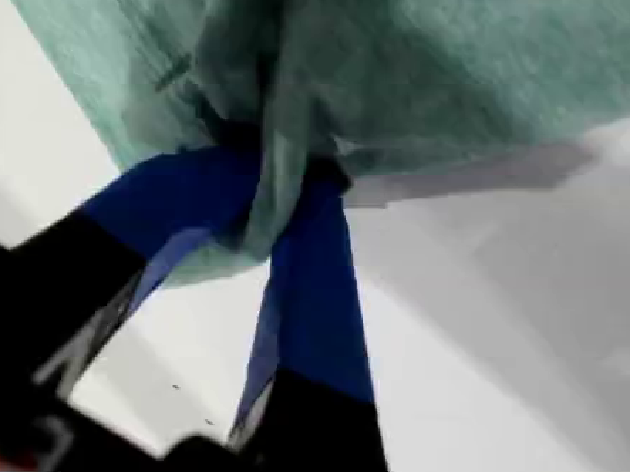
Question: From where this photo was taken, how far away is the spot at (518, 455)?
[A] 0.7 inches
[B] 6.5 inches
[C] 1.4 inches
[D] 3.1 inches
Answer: B

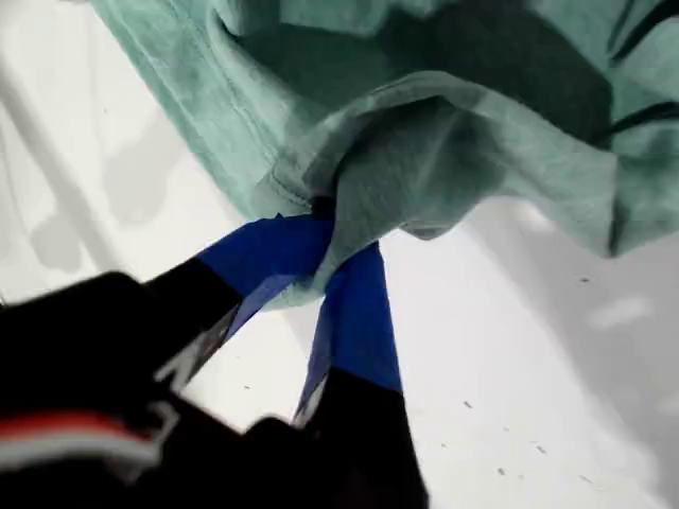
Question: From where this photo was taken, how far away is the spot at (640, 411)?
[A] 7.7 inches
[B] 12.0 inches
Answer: A

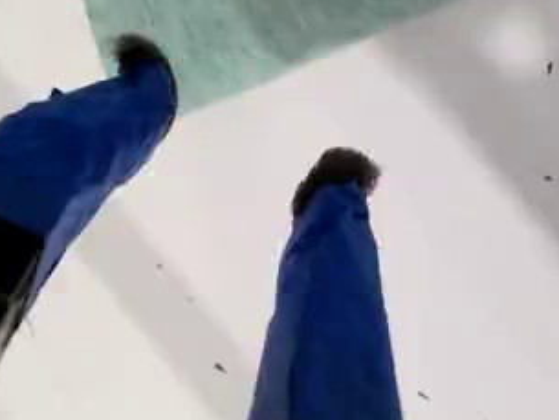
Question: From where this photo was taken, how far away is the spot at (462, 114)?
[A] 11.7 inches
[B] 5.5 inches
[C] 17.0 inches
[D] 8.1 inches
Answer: D

